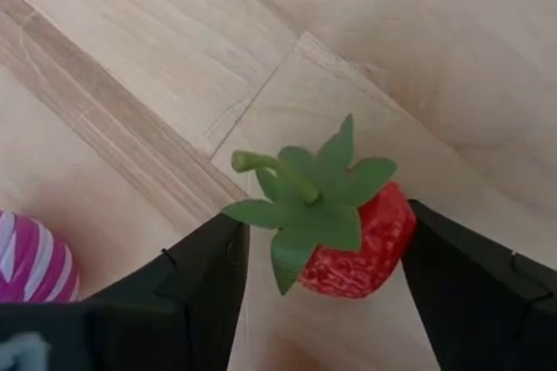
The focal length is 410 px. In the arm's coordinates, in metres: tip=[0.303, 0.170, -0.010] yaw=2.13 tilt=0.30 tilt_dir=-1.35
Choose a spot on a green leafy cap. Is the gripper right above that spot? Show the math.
Green leafy cap: at (312, 192)
Going straight down, the gripper lands at: (322, 218)
Gap right in the image: about 0.002 m
Gap up in the image: about 0.016 m
Image right, in the arm's axes = (cos(yaw), sin(yaw)) = (cos(2.13), sin(2.13)) = (-0.531, 0.848)
Image up, in the arm's axes = (-sin(yaw), cos(yaw)) = (-0.848, -0.531)
Move = gap right * image right + gap up * image up = 0.002 * (-0.531, 0.848) + 0.016 * (-0.848, -0.531) = (-0.015, -0.007) m
New position = tip + move = (0.303, 0.170) + (-0.015, -0.007) = (0.288, 0.163) m
Distance to move = sqrt((-0.015)^2 + (-0.007)^2) = 0.017 m
Lined up (within 0.02 m)? 0.017 < 0.02, so yes
